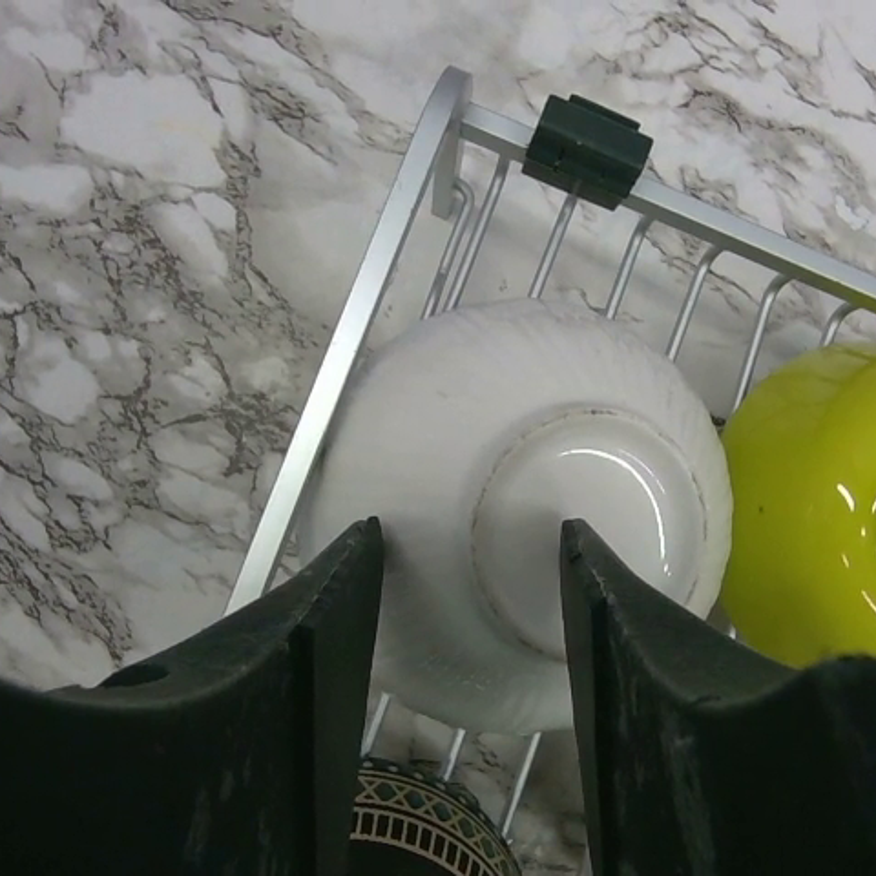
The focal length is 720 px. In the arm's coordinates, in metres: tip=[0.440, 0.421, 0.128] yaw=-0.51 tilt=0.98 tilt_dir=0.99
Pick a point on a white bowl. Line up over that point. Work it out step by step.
White bowl: pixel (511, 418)
Where the gripper would land: (475, 537)
Error right in the image ≈ 0.007 m
Error up in the image ≈ 0.024 m
Image right, in the arm's axes = (cos(yaw), sin(yaw)) = (cos(-0.51), sin(-0.51)) = (0.873, -0.488)
Image up, in the arm's axes = (-sin(yaw), cos(yaw)) = (0.488, 0.873)
Move = error right × image right + error up × image up = 0.007 × (0.873, -0.488) + 0.024 × (0.488, 0.873) = (0.018, 0.018) m
Goal = tip + move = (0.440, 0.421) + (0.018, 0.018) = (0.458, 0.439) m
Distance to move = √(0.018² + 0.018²) = 0.025 m
Lined up to begin with (within 0.02 m)? 0.025 ≥ 0.02, so no
